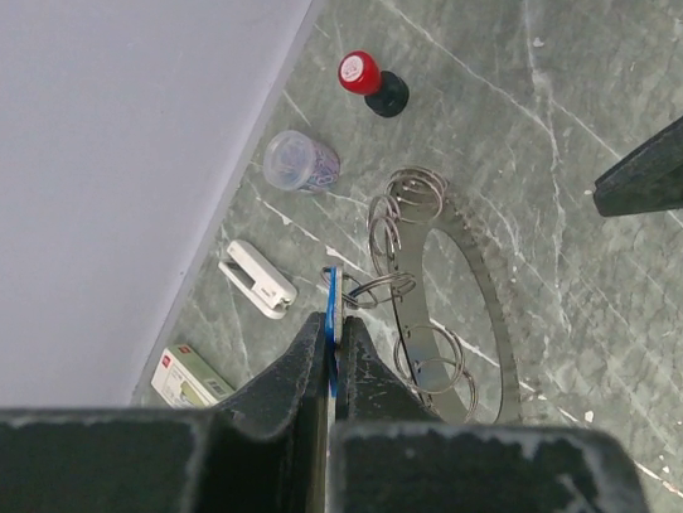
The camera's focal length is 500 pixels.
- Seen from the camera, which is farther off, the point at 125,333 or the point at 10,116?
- The point at 125,333
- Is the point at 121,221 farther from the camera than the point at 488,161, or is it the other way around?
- The point at 121,221
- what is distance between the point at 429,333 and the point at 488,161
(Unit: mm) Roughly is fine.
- About 165 mm
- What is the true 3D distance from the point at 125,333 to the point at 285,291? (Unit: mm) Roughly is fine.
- About 258 mm
